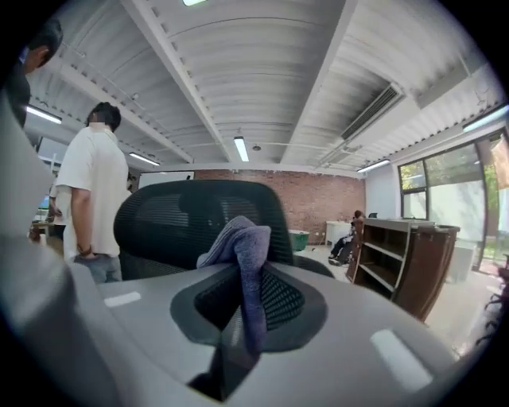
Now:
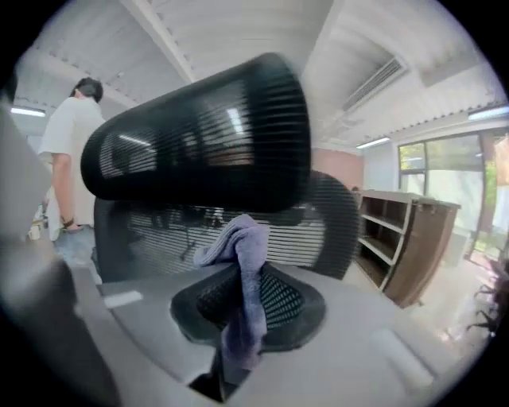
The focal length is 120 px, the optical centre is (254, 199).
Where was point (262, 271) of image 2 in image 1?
on the gripper
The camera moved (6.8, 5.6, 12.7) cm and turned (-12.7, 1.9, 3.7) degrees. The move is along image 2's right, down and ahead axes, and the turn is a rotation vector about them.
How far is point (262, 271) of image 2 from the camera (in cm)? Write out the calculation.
Match in image 1: it moves with the camera, so can't triangulate
Depth by eye ≈ 9.1 cm
